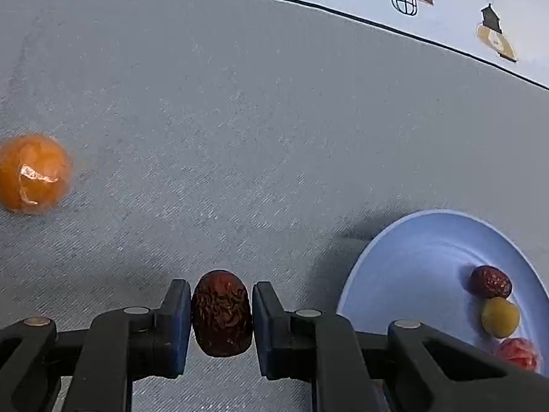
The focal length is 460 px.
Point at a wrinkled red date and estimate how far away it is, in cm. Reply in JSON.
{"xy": [221, 314], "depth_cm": 13.5}
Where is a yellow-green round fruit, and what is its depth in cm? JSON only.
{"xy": [500, 316], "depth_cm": 25.3}
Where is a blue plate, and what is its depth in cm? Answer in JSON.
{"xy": [408, 256], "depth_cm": 26.4}
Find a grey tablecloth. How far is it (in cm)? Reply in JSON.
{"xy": [175, 116], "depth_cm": 27.6}
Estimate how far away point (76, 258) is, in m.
0.218
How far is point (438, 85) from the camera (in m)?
0.369
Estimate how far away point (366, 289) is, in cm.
24.5
